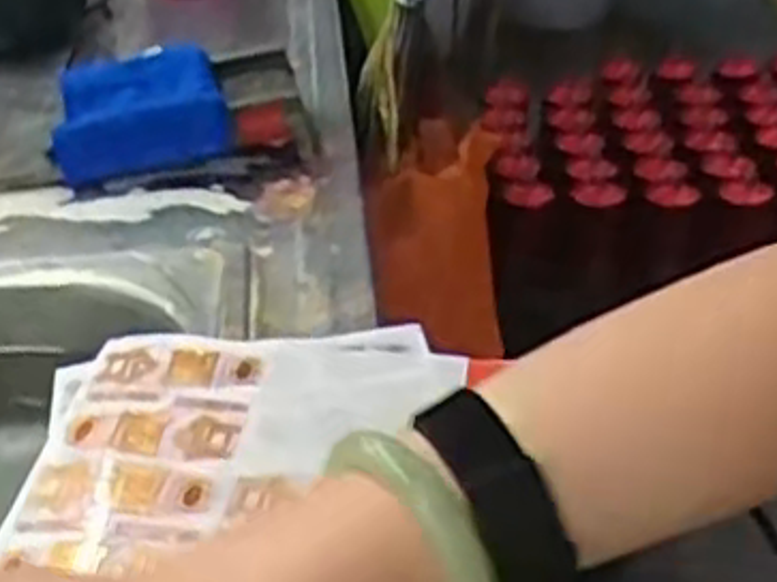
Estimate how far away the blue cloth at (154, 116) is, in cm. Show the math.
Opposite edges: (51, 146), (229, 109)
True size ≈ 13.2 cm
Apparent size = √((229 - 51)² + (146 - 109)²) = 182 px
Focal length ≈ 1260 px
Distance from the camera = focal length × true size / apparent size = 1260 × 13.2 / 182 = 91.4 cm
